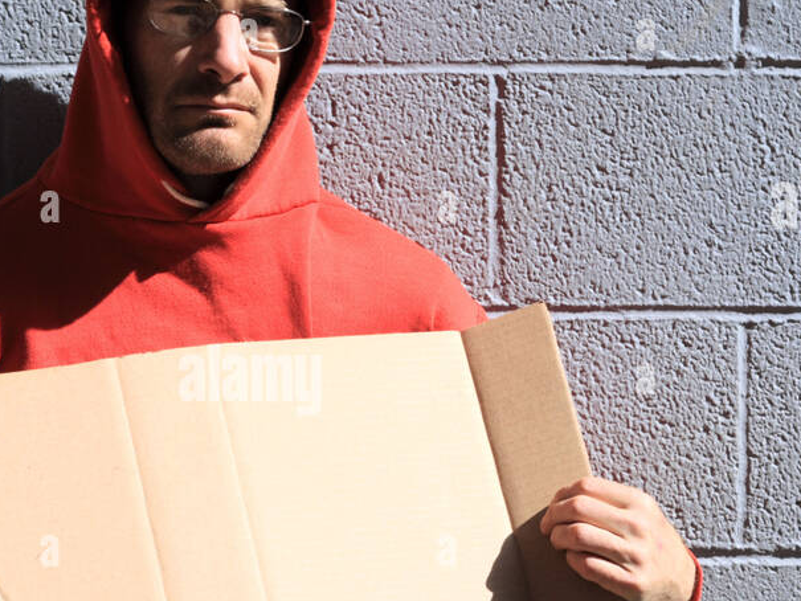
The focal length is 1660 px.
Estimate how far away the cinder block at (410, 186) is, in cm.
255.1
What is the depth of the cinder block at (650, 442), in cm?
255.7
